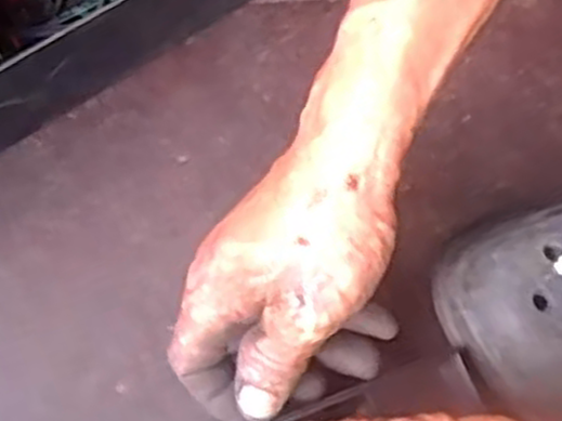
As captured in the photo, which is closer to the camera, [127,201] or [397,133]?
[397,133]

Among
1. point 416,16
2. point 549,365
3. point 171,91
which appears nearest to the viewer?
point 416,16

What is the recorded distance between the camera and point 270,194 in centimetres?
32.6

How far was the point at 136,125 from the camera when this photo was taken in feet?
1.356

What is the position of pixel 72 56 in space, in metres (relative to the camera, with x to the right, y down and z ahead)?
(-0.091, -0.067, 0.349)

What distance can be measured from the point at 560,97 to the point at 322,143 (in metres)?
0.198

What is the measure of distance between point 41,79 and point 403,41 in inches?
6.11

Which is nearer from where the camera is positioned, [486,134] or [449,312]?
[449,312]

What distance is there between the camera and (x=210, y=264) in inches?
12.90

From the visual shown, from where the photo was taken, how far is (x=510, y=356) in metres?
0.377

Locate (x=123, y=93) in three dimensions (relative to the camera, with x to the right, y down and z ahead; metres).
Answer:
(-0.080, -0.060, 0.416)

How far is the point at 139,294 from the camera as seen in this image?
1.274 feet

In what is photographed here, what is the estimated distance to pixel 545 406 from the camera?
378 mm

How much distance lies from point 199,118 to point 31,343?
0.452 feet

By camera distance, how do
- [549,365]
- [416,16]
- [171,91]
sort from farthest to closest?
[171,91]
[549,365]
[416,16]

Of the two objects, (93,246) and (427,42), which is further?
(93,246)

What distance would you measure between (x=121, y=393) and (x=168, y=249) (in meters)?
0.068

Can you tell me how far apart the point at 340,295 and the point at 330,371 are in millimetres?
62

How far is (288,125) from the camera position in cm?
42.7

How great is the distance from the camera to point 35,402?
0.367 metres

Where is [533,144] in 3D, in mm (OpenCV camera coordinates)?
(128, -36, 457)

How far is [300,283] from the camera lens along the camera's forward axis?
12.39 inches

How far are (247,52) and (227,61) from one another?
1.2 centimetres
